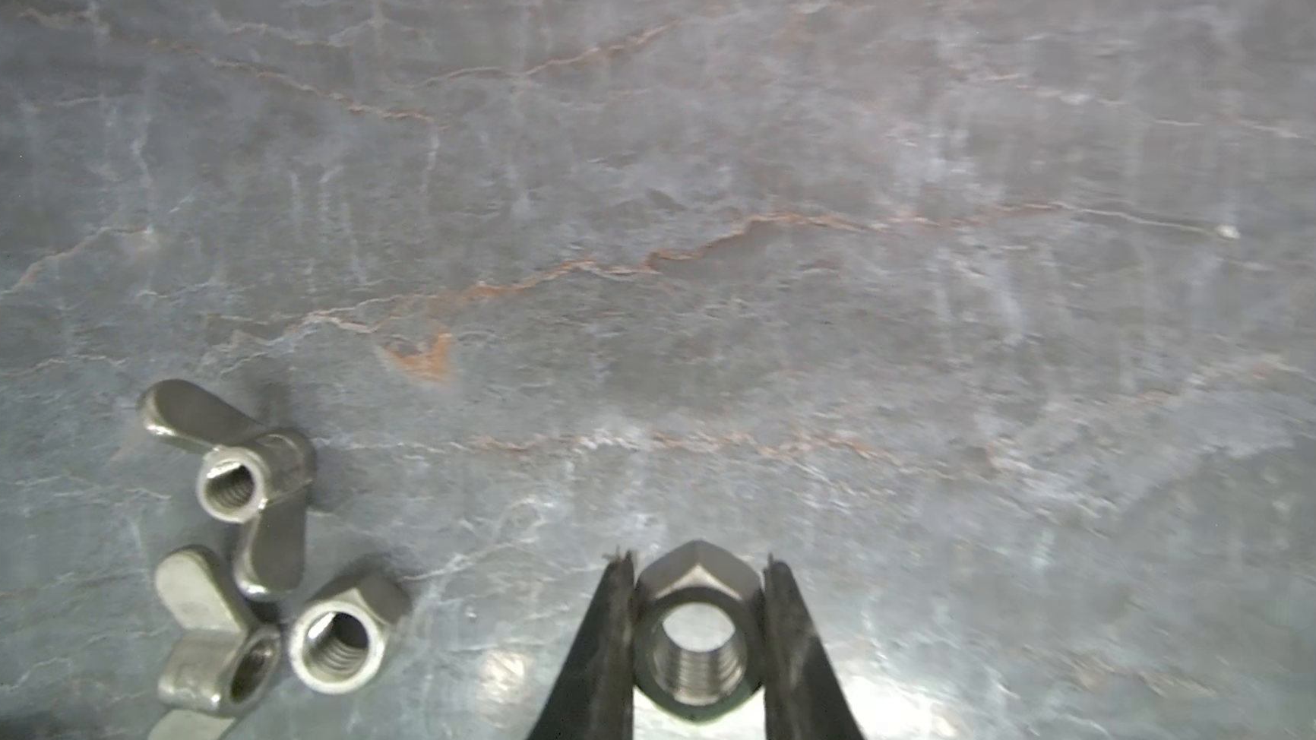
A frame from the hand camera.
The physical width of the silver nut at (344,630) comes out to 0.9 inches.
